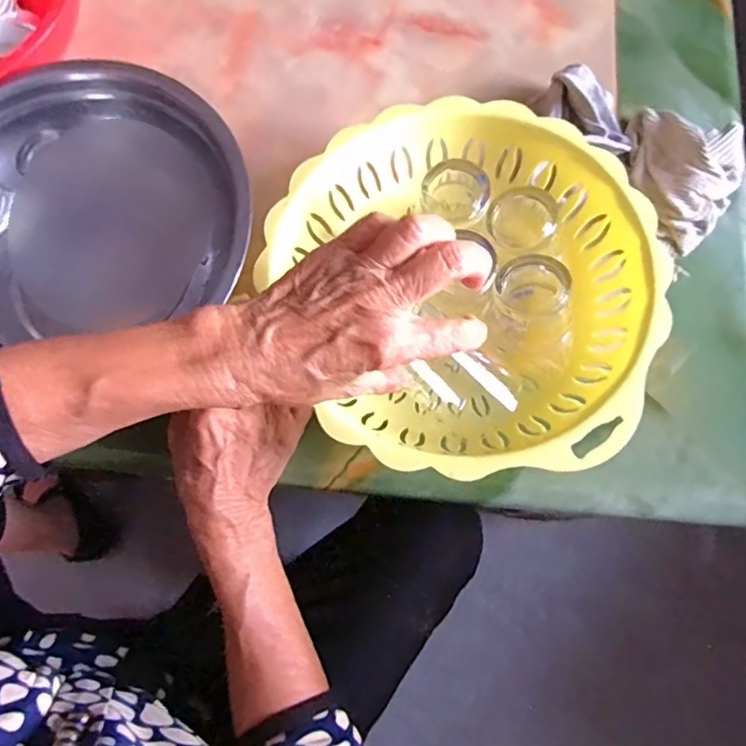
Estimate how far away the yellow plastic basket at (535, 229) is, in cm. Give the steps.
Endpoints: (264, 278), (671, 278)
True size ~ 27.0 cm
Size in the image = 671 - 264 = 407 px
Focal length ~ 570 px
Depth = focal length * true size / size in the image = 570 * 27.0 / 407 = 37.8 cm
